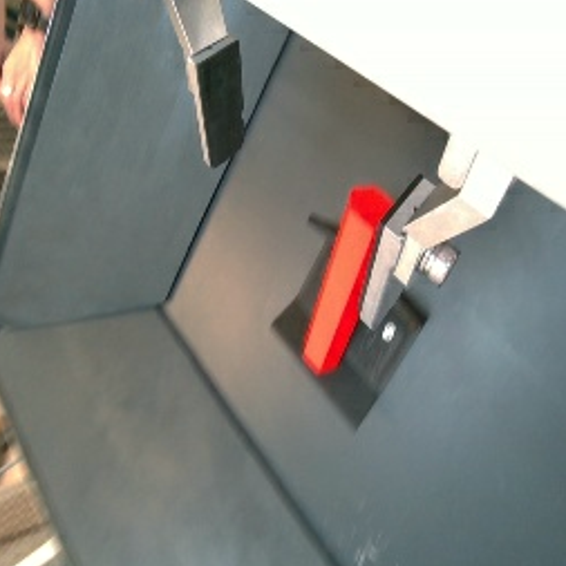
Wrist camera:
Depth of the bar at pixel (338,278) from the viewer? A rough figure will do.
29 centimetres
Find the depth of pixel (352,215). A rough figure will do.
25 centimetres
What's the depth of pixel (544,379) in this frame? A rough figure will do.
30 centimetres
